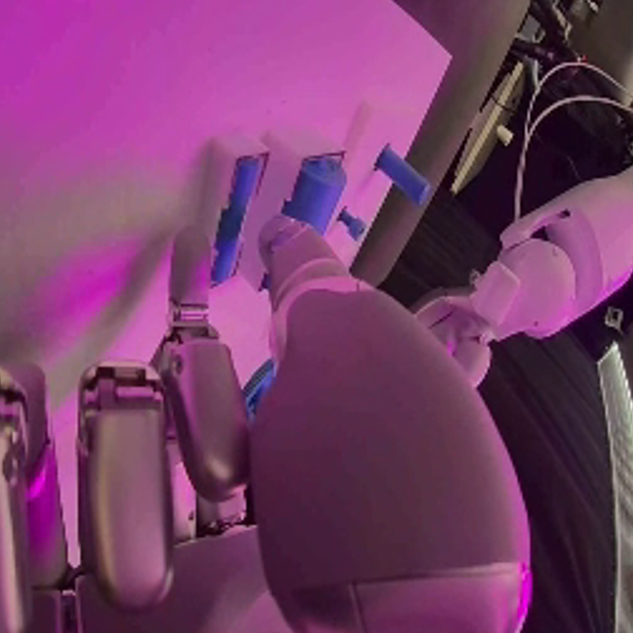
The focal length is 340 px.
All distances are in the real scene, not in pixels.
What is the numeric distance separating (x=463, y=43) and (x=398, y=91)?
16.3 centimetres

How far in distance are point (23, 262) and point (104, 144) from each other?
36 mm

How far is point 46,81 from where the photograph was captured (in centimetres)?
5.5

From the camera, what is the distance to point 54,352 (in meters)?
0.097

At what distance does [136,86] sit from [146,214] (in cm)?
3.8

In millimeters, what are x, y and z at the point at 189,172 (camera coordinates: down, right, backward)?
(-43, -44, -112)

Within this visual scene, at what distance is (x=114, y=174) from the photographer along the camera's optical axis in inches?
3.39

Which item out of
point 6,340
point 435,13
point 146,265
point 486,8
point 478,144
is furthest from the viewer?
point 478,144

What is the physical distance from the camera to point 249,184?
12.4cm

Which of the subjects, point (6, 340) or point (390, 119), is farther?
point (390, 119)

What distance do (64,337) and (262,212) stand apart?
92 mm

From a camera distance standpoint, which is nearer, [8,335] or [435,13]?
[8,335]

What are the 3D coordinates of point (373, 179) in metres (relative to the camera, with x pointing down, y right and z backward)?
(-0.094, 0.050, -0.285)

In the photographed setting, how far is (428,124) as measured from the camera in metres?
0.348

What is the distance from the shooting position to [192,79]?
91 millimetres

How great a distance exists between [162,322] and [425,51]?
243 millimetres

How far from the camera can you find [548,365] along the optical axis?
1.809 meters

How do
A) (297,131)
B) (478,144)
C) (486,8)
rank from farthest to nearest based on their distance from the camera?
1. (478,144)
2. (486,8)
3. (297,131)

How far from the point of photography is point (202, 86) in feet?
0.315

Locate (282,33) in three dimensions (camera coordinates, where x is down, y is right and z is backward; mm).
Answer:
(-85, -9, -111)

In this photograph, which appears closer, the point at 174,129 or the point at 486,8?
the point at 174,129

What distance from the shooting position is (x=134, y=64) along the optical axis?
73 mm
